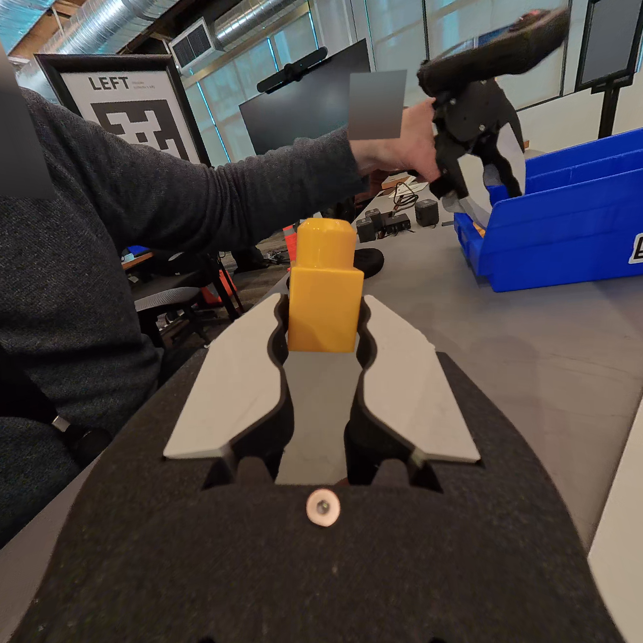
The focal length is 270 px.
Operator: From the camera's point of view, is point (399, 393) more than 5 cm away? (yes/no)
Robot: yes
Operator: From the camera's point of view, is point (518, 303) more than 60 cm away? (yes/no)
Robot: no
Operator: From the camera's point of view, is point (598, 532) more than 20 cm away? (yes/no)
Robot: no
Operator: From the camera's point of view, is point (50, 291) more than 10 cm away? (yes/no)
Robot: yes
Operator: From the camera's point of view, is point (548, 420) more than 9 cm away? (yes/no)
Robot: yes
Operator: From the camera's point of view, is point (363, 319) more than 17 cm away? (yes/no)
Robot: no
